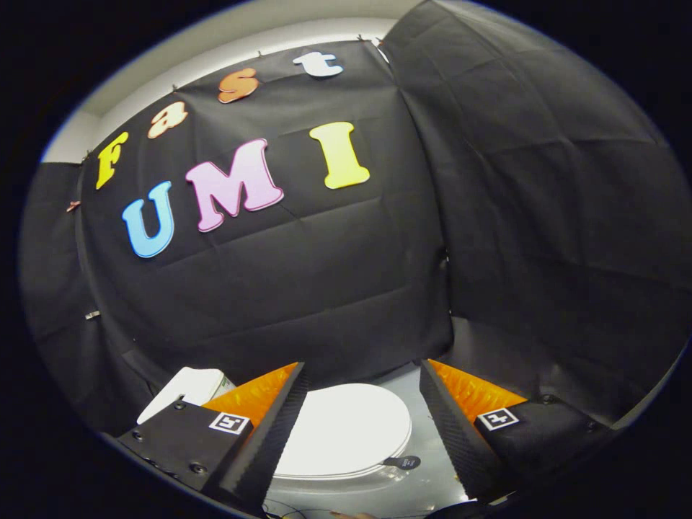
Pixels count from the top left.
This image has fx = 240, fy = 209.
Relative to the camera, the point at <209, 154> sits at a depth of 74.0 centimeters.
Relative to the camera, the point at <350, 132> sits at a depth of 75.7 centimeters.
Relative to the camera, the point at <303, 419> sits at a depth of 46.9 centimeters.
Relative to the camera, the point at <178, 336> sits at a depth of 82.5 centimeters.
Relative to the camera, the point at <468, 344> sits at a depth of 89.8 centimeters.
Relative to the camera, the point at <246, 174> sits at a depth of 75.7 centimeters.
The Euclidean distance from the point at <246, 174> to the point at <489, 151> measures 81.1 centimeters.
